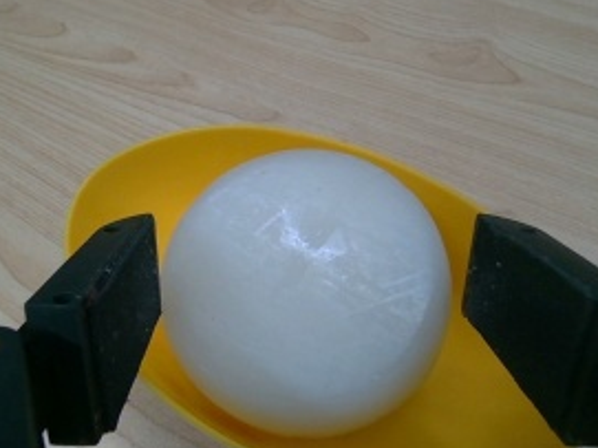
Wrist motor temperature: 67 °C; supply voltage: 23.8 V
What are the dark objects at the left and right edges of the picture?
They are the black fingers of the gripper.

How far is the point at <462, 151> located from the shallow yellow bowl located at <137, 175>?
12.3 centimetres

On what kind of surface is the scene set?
The scene is set on a light surface with a wood-grain pattern.

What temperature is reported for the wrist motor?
67 °C

What distance separates the point at <325, 23> from the camera?
23.1 centimetres

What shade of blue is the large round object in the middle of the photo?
It is white, not blue.

Where along the depth axis is the shallow yellow bowl located at <137, 175>, counting from the camera?
13.4 centimetres

